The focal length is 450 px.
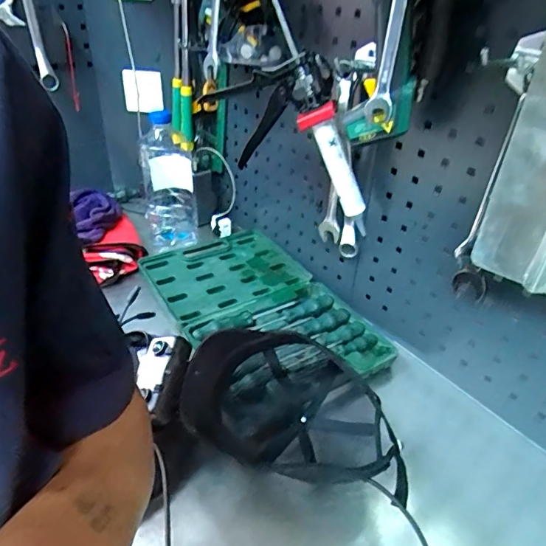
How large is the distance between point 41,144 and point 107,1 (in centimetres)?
81.9

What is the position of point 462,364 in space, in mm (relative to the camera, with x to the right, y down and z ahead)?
(275, 132, 650)

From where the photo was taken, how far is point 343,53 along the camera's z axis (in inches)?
23.31

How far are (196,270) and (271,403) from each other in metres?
0.333

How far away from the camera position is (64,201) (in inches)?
9.65

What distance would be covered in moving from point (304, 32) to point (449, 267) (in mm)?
394

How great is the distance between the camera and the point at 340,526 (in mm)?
490

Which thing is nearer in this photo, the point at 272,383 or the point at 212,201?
the point at 272,383

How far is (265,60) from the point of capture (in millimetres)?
708

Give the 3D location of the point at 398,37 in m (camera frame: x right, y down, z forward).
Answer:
(0.132, -0.247, 0.471)

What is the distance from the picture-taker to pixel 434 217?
61.1 centimetres

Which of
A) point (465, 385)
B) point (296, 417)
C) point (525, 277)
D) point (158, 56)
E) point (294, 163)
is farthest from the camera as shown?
point (158, 56)

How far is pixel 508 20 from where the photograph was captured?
418 millimetres

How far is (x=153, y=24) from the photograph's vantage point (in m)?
0.908

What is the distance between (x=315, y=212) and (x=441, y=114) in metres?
0.285

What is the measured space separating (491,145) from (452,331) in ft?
0.866

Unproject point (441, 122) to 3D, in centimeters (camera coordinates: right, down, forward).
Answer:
(21.1, -18.9, 56.1)

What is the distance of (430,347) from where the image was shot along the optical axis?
684 millimetres

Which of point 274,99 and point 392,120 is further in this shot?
point 274,99

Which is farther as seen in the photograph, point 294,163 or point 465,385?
point 294,163

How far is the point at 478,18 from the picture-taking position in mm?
471

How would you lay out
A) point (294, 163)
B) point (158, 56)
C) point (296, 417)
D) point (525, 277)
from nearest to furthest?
1. point (525, 277)
2. point (296, 417)
3. point (294, 163)
4. point (158, 56)
